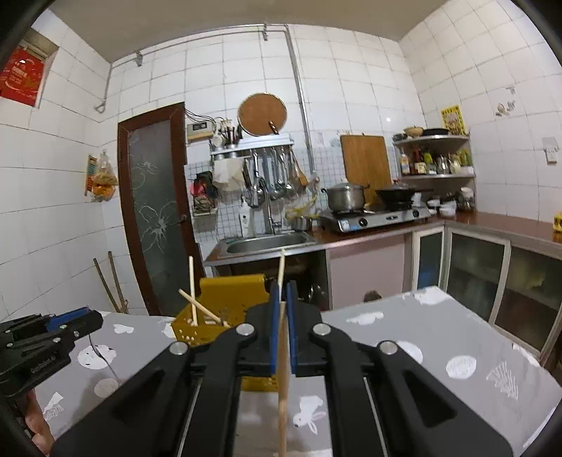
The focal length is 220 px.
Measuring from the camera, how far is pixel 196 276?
1.588m

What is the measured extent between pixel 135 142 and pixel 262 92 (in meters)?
1.113

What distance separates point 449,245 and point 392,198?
0.527 m

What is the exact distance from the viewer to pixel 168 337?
1.300 ft

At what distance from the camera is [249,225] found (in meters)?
1.523

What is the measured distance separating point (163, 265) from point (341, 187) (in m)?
1.461

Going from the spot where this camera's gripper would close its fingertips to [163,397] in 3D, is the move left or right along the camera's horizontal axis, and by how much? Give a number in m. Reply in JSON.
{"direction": "left", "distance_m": 0.036}

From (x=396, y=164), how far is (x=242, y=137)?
4.321 ft

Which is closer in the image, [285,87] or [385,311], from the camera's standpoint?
[385,311]

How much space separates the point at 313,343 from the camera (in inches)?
2.92

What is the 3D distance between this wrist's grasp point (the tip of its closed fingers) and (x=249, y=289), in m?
0.197

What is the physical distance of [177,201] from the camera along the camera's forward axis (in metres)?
1.491

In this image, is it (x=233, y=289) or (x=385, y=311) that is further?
(x=385, y=311)

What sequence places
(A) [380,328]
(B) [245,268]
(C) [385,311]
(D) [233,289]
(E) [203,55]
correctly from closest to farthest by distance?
(D) [233,289] → (A) [380,328] → (C) [385,311] → (B) [245,268] → (E) [203,55]

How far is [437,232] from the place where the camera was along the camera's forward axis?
3.839 ft

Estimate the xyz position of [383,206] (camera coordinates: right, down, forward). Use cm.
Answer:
(74.3, -18.0, 144.8)

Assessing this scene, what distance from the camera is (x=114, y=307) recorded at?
1295mm

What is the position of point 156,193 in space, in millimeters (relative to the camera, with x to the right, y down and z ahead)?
(-969, -292, 1466)

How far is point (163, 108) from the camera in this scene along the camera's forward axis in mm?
1352

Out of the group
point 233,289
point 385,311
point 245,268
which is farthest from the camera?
point 245,268

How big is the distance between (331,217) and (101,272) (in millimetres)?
1809

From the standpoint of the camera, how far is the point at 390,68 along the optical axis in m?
1.543

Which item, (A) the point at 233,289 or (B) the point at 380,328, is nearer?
(A) the point at 233,289

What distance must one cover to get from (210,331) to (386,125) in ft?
6.641

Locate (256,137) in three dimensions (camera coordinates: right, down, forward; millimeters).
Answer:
(-184, -672, 1463)

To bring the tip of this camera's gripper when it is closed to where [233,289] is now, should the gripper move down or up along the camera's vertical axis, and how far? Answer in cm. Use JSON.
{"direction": "down", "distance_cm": 5.2}

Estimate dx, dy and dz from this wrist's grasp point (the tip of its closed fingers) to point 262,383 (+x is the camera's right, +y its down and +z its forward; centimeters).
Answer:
(-2.9, 18.5, 12.7)
